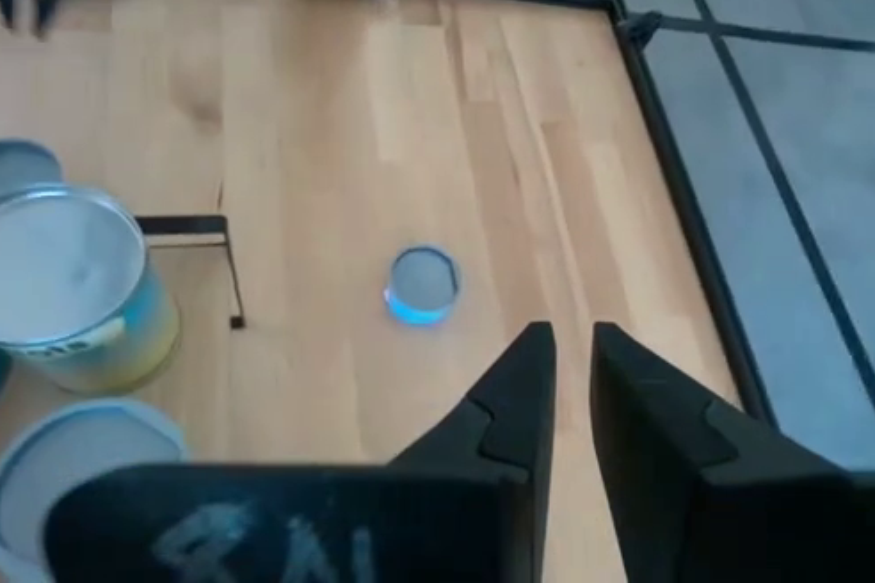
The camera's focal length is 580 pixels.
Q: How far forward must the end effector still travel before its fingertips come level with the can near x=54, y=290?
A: approx. 10.5 centimeters
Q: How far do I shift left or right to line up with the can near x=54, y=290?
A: left 18.6 centimeters
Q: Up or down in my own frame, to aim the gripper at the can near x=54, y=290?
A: down
